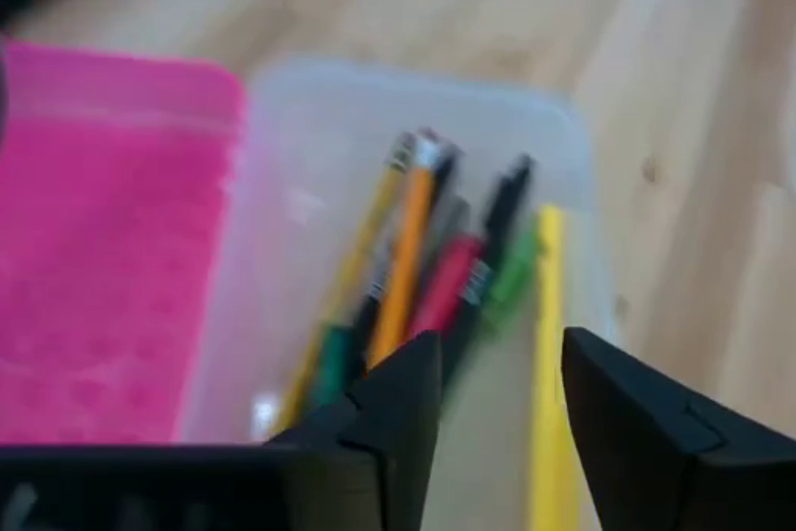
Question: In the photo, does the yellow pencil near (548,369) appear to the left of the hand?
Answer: No

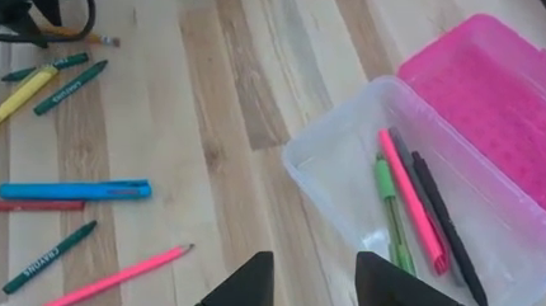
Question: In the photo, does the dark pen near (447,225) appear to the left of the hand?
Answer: No

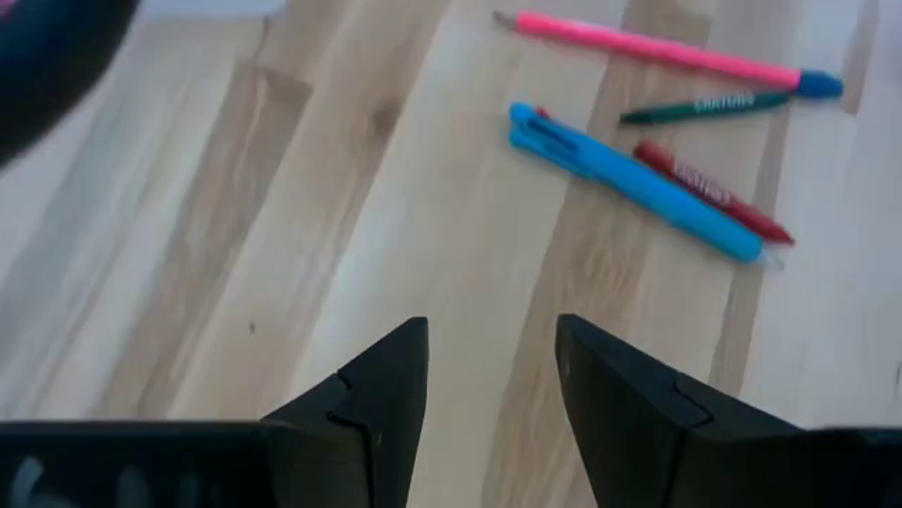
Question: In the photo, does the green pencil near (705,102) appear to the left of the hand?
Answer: No

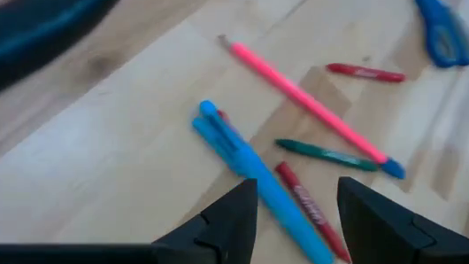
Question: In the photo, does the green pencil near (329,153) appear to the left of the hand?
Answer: No

